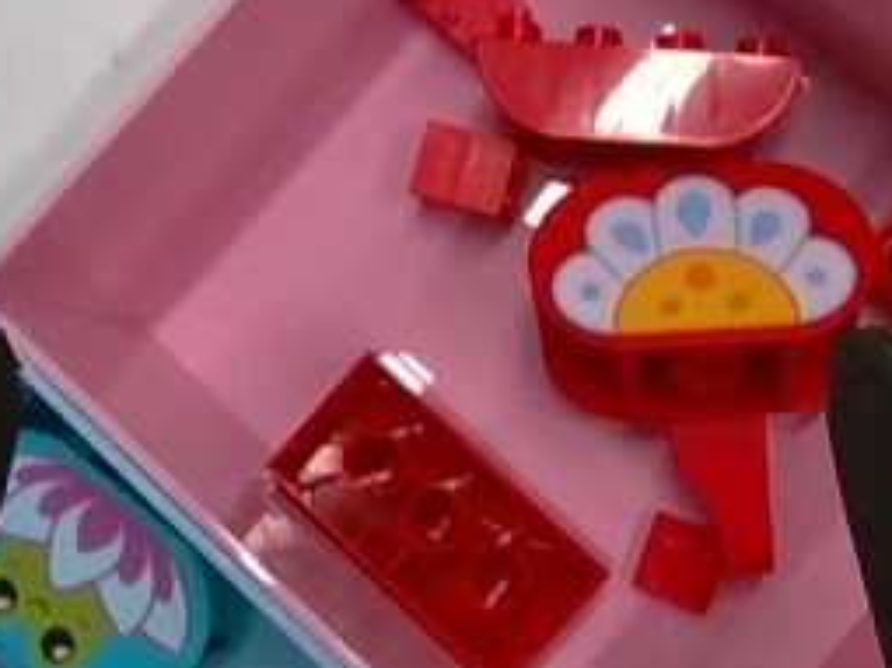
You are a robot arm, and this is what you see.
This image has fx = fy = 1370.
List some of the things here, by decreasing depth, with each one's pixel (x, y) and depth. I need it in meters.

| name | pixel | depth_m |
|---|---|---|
| red toy brick | [456, 166] | 0.283 |
| red toy brick | [680, 564] | 0.276 |
| red toy brick | [725, 463] | 0.268 |
| red curved block | [592, 92] | 0.264 |
| red curved block | [725, 288] | 0.247 |

